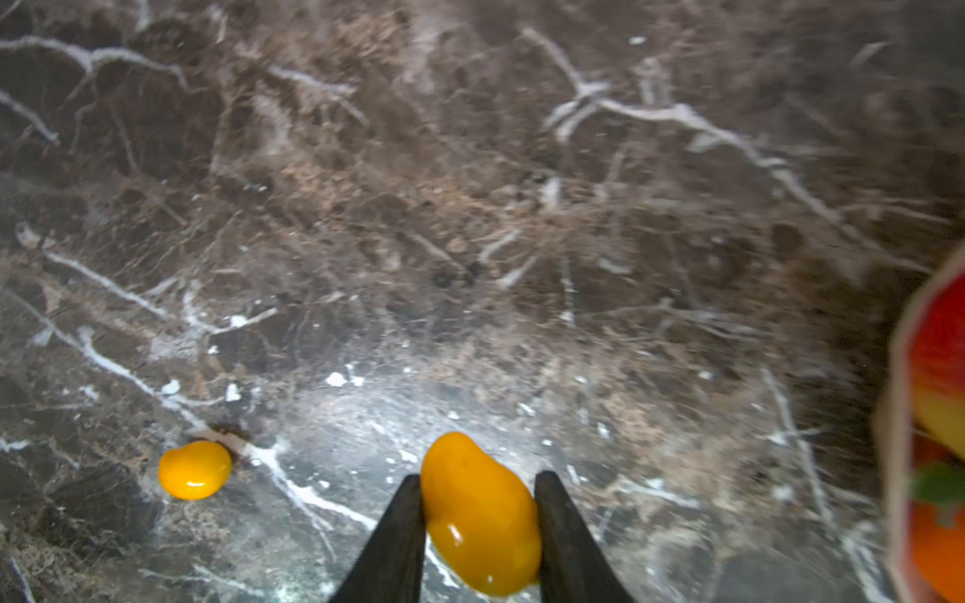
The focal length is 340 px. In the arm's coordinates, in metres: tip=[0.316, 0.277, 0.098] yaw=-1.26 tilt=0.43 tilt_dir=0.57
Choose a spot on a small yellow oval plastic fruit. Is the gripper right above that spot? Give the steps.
Small yellow oval plastic fruit: pixel (477, 501)
Going straight down, the gripper lands at: (478, 492)
Gap right in the picture ≈ 0.001 m
Gap up in the picture ≈ 0.006 m (measured in the arm's xy plane; from this camera angle, the point appears below the landing spot)
Picture right, in the arm's axes = (cos(yaw), sin(yaw)) = (cos(-1.26), sin(-1.26)) = (0.306, -0.952)
Picture up, in the arm's axes = (-sin(yaw), cos(yaw)) = (0.952, 0.306)
Move = gap right × picture right + gap up × picture up = 0.001 × (0.306, -0.952) + 0.006 × (0.952, 0.306) = (0.006, 0.001) m
Target = tip + move = (0.316, 0.277) + (0.006, 0.001) = (0.322, 0.278) m
Distance to move = √(0.006² + 0.001²) = 0.006 m
Lined up (within 0.02 m)? 0.006 < 0.02, so yes
